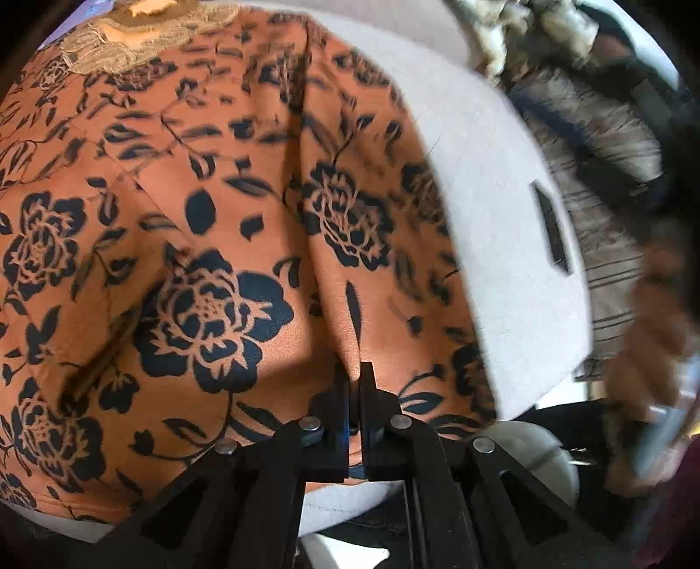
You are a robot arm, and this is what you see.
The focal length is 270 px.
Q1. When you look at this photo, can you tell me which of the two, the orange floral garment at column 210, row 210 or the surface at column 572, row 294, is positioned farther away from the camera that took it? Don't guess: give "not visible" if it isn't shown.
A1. surface at column 572, row 294

